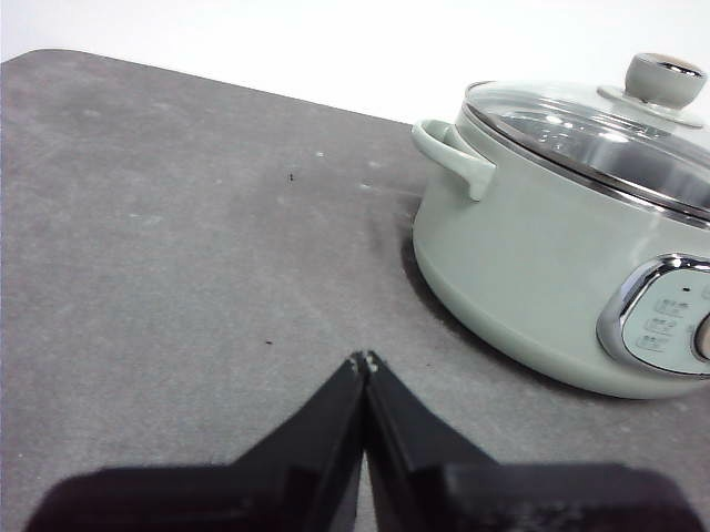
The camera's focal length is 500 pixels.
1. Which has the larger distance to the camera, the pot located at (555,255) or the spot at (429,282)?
the spot at (429,282)
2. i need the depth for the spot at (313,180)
523 mm
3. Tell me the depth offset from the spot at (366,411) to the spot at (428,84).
652 mm
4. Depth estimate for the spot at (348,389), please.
106 mm
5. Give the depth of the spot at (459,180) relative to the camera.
327 mm
